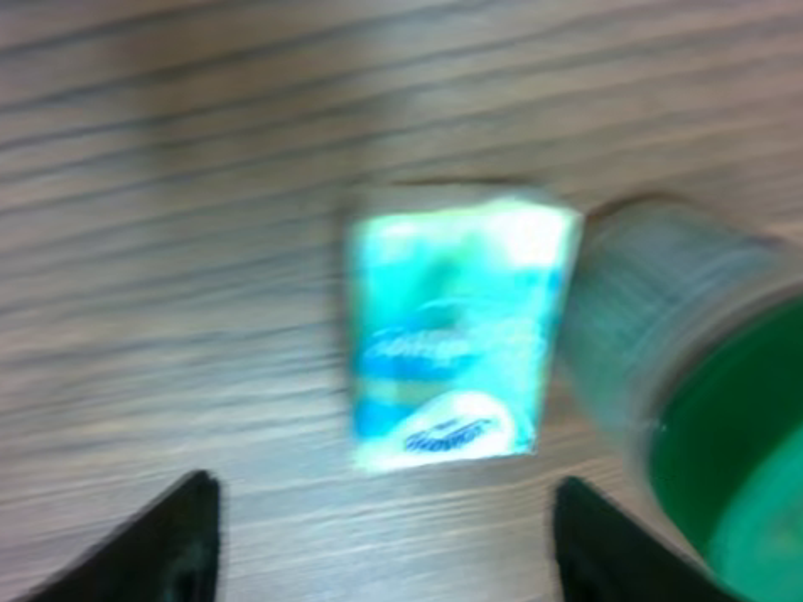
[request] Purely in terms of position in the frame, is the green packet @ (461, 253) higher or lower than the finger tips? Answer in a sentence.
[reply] In the frame, the green packet @ (461, 253) appears higher than the finger tips.
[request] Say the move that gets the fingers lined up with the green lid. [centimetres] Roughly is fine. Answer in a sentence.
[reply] Translate 7 centimeters to the right and 1 centimeter up.
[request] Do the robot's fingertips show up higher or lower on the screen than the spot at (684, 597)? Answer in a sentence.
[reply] The robot's fingertips are higher in the shot.
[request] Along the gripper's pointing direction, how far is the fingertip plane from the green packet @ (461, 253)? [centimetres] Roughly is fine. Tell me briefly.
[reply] Something like 5 centimeters.
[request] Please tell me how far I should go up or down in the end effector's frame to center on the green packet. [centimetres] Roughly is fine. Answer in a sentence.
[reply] Moving 3 centimeters up aligns it.
